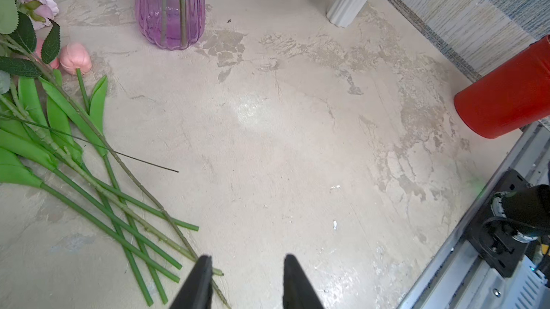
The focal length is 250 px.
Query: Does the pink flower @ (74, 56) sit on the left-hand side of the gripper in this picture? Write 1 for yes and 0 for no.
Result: 1
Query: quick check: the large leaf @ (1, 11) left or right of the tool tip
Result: Left
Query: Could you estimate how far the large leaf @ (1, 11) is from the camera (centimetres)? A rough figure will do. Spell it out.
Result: Twenty-seven centimetres
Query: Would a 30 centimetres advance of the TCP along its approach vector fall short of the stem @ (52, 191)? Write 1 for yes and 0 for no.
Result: 0
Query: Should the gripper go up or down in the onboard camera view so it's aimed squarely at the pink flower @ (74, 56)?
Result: Up
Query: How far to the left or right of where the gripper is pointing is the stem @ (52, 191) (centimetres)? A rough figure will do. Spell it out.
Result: Twenty-one centimetres left
